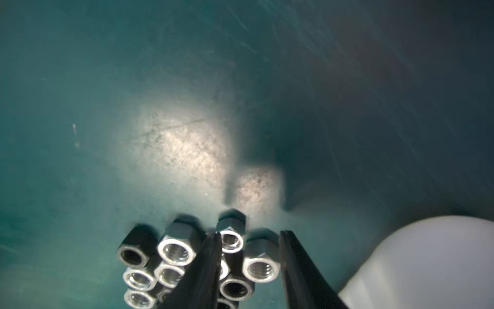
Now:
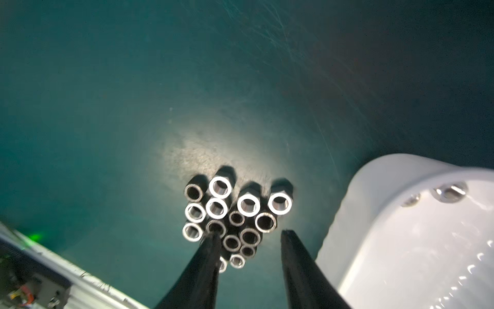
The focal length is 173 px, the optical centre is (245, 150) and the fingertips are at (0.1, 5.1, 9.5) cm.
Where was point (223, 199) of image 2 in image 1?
[181, 267]
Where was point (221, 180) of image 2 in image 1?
[177, 244]
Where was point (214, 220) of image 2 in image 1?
[170, 290]
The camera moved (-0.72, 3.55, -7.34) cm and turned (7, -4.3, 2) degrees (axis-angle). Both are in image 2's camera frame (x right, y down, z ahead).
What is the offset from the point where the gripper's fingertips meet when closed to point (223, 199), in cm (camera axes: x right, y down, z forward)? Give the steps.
In image 1: (181, 267)
Lens distortion: small
With the camera's turn undone = (181, 267) rotated by (-7, 4.3, -2) degrees = (195, 299)
Shift in y = 299 - 199 = 100 px
Pixels from centre = 299 - 150 = 149 px
Depth = (focal length * move down - pixels from centre * move ahead) / shift = (173 * 3.55 - 149 * (-7.34)) / 100 = (614.15 - (-1093.66)) / 100 = 1707.81 / 100 = 17.1 cm
Right of the camera: about -2.2 cm
Down from the camera: about 4.5 cm
Offset = (right, down, depth) - fingertips = (-2.2, 4.5, 17.1) - (0.1, 5.1, 9.5) = (-2.3, -0.6, 7.6) cm
Between the fingers? no
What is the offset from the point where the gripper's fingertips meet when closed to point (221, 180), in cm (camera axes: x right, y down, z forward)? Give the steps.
In image 1: (177, 244)
Lens distortion: small
With the camera's turn undone = (177, 244) rotated by (-7, 4.3, -2) degrees = (191, 273)
Shift in y = 273 - 180 = 93 px
Pixels from centre = 273 - 150 = 123 px
Depth = (focal length * move down - pixels from centre * move ahead) / shift = (173 * 3.55 - 123 * (-7.34)) / 93 = (614.15 - (-902.82)) / 93 = 1516.97 / 93 = 16.3 cm
Right of the camera: about -2.3 cm
Down from the camera: about 2.6 cm
Offset = (right, down, depth) - fingertips = (-2.3, 2.6, 16.3) - (0.1, 5.1, 9.5) = (-2.4, -2.5, 6.8) cm
Between the fingers? no
